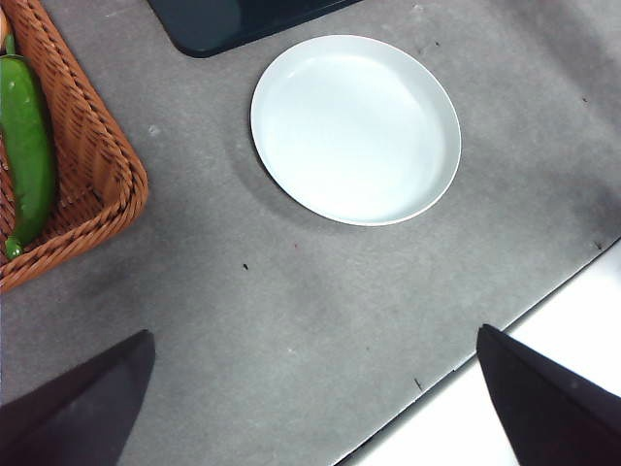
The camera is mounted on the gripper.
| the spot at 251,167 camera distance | 0.370 m |
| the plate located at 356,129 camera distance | 0.397 m |
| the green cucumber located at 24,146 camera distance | 0.305 m |
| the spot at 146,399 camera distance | 0.300 m |
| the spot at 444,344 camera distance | 0.351 m |
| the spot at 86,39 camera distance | 0.380 m |
